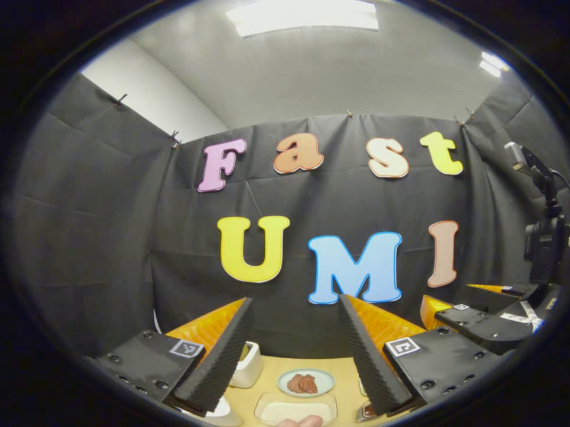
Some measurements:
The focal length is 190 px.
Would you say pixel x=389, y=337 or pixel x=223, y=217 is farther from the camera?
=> Pixel x=223, y=217, I'd say.
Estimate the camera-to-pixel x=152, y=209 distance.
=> Estimated at 1.001 meters.
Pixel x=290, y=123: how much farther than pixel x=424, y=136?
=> The gap is 0.268 meters.
